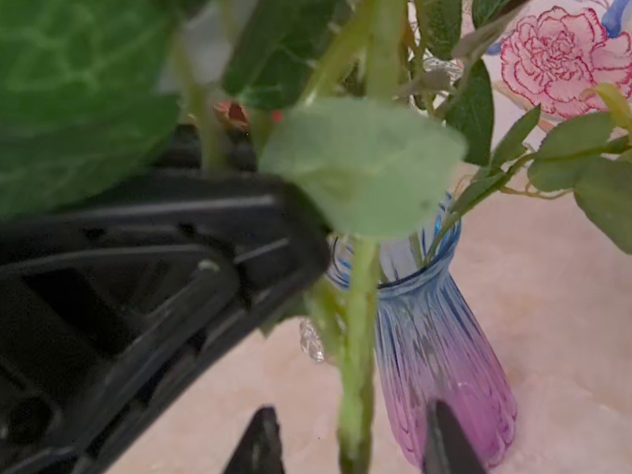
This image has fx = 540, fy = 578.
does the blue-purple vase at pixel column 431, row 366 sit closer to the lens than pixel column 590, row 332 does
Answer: yep
